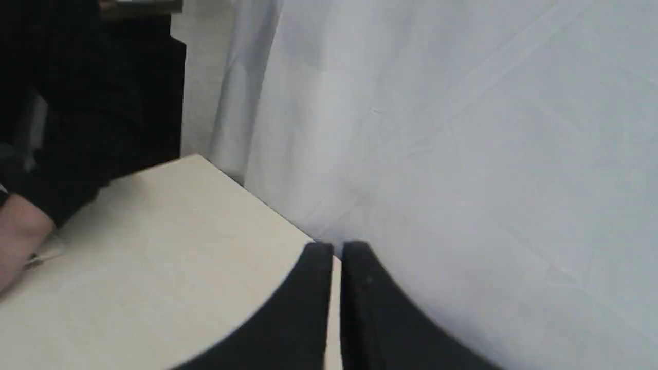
- pixel of the white curtain: (462,129)
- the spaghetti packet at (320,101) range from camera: not in frame
